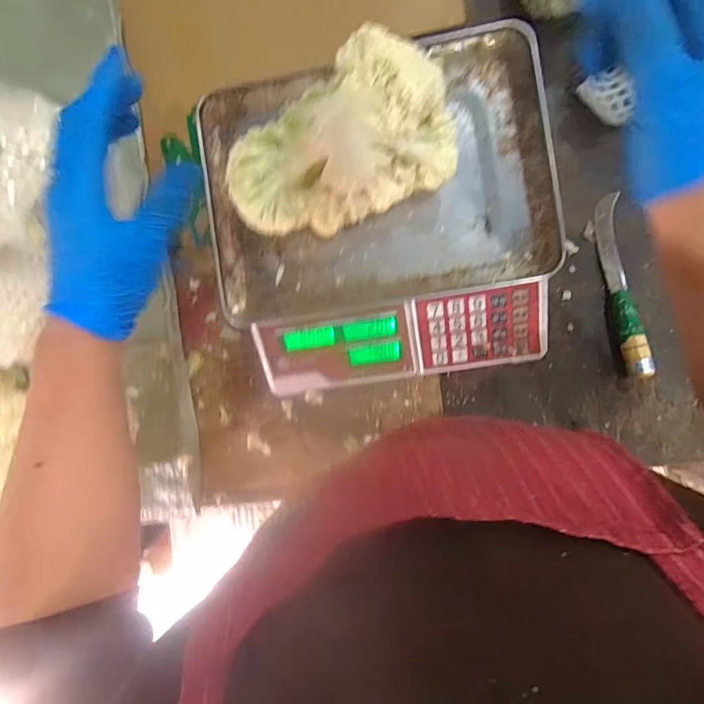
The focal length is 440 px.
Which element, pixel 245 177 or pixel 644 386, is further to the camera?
pixel 644 386

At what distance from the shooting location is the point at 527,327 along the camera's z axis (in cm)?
46.3

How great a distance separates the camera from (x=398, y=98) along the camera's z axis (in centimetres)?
32.9

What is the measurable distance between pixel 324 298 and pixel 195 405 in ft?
0.778

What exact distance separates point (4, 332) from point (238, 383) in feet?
0.778

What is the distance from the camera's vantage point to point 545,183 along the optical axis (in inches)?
15.68

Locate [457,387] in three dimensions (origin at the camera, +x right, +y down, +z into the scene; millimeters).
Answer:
(123, 41, 512)

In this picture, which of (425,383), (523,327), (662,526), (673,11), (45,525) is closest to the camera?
(662,526)

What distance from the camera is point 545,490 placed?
22.5 centimetres

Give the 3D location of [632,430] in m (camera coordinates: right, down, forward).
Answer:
(0.309, 0.087, 0.485)

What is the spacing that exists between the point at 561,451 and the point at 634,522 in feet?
0.175

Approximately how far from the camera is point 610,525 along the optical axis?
7.88 inches

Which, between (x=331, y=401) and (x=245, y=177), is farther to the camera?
(x=331, y=401)

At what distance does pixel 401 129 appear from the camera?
1.128ft

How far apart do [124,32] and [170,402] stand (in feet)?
1.494

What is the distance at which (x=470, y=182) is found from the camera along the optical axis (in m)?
0.417

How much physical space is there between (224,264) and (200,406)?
0.202 metres

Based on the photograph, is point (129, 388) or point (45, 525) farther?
point (129, 388)

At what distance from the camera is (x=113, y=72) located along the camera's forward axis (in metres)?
0.259

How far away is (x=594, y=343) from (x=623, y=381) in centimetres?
5.0

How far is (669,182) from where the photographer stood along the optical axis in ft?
0.860

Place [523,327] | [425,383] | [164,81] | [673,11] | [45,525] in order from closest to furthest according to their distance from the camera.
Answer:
[673,11], [45,525], [523,327], [425,383], [164,81]

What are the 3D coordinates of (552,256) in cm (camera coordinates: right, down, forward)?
(18.3, -8.7, 40.2)
